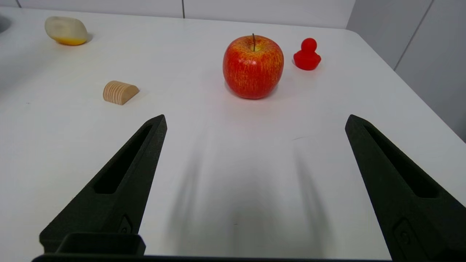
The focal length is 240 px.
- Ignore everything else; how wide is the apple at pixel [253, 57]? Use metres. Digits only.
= 0.08
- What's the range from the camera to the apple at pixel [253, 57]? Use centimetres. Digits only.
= 28
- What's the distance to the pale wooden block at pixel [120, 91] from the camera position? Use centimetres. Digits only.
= 28
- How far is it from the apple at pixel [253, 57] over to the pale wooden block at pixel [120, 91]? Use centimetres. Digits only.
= 16
